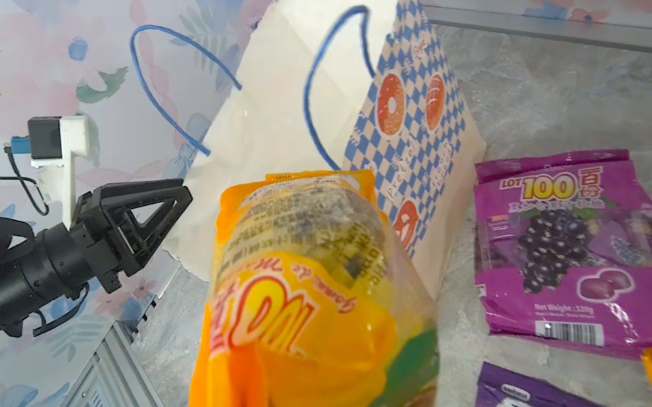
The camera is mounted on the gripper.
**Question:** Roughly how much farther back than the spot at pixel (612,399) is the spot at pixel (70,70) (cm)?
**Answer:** 11.2

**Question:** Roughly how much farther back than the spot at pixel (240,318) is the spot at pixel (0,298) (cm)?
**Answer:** 23.1

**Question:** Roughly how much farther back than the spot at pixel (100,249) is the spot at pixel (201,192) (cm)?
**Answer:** 8.2

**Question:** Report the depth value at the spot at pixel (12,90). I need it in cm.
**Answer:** 49.7

